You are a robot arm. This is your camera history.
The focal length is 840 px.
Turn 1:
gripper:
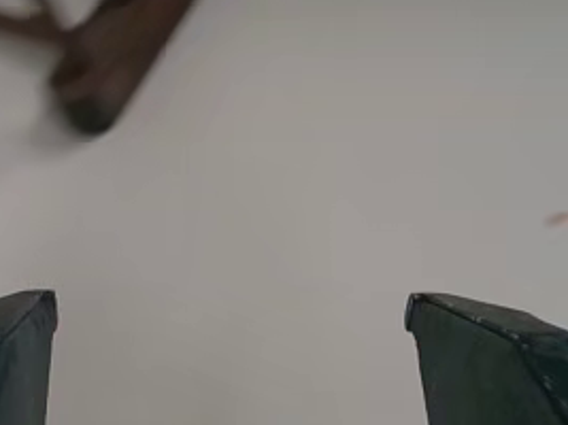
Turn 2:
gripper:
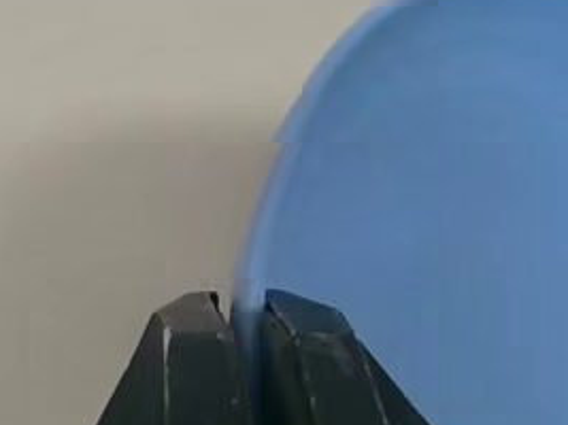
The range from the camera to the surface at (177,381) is seventy-four millimetres.
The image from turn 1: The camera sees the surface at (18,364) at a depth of seventy-seven millimetres.
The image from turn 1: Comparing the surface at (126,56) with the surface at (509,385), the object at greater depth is the surface at (126,56).
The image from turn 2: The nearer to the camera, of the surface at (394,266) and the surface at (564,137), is the surface at (394,266).
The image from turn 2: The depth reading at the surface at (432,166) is one hundred fifty-five millimetres.
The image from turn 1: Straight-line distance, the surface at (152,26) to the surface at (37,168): sixty millimetres.
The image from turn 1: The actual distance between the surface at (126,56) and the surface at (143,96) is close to sixteen millimetres.
